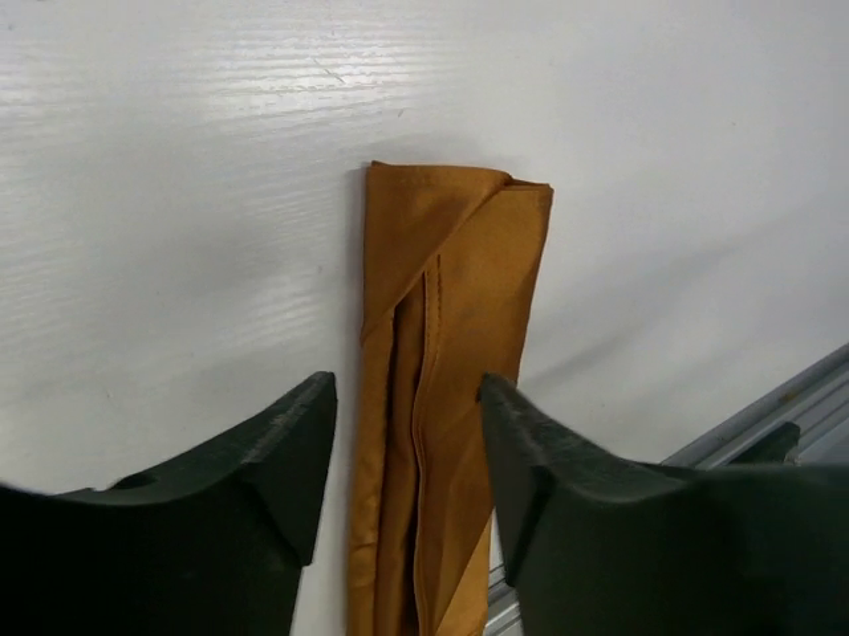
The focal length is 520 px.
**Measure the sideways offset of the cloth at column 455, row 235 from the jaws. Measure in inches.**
right 0.7 in

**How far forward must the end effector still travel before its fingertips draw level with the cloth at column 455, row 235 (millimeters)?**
78 mm

